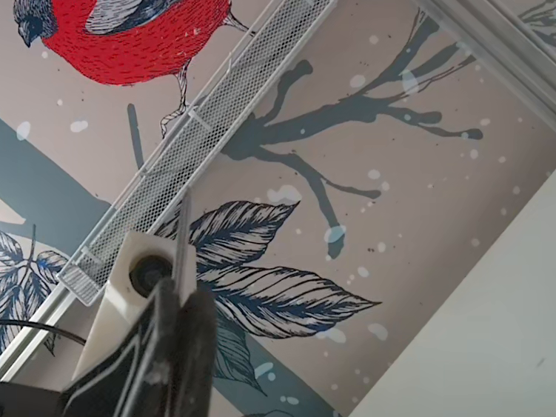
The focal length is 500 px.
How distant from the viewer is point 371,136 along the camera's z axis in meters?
0.68

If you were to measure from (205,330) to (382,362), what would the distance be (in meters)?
0.62

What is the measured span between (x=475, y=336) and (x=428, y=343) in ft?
0.23

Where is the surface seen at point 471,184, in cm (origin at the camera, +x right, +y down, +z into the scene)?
(24.1, -2.5, 69.2)

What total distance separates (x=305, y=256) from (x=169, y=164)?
211 millimetres

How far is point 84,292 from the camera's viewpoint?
58.8cm

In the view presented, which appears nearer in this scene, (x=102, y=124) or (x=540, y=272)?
(x=540, y=272)

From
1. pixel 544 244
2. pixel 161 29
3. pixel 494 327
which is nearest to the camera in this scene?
pixel 494 327

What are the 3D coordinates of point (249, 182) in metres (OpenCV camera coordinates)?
(-0.042, -0.030, 0.668)

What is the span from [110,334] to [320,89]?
1.777 ft

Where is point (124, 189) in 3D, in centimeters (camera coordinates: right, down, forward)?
(-20.9, -2.3, 65.3)

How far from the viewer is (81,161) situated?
0.65 metres

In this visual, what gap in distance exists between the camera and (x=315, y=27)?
621mm

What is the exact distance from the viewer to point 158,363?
90 millimetres

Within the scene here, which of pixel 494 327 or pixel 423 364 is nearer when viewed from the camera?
pixel 494 327

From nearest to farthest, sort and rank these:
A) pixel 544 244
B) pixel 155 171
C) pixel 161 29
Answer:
pixel 544 244
pixel 155 171
pixel 161 29

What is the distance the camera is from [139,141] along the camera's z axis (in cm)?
65.5

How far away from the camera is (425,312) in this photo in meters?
0.68

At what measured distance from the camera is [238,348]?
66.1 centimetres

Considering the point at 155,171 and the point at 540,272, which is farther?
the point at 155,171

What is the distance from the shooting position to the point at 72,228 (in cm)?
64.4

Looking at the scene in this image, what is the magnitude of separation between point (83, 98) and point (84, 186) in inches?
4.28

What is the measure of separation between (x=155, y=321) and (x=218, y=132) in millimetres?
540
